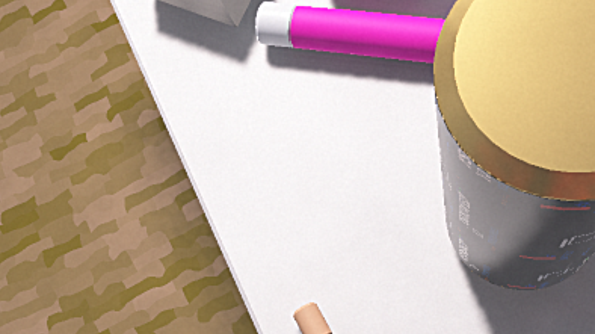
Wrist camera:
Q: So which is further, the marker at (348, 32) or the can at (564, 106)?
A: the marker
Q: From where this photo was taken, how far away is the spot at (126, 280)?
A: 1.057 m
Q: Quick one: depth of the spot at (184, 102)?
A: 0.306 m
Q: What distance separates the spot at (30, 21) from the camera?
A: 1.213 m
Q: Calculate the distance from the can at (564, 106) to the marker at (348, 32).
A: 0.153 m
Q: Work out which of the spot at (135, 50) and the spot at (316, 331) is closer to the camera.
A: the spot at (316, 331)
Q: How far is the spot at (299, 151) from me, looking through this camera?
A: 0.290 m
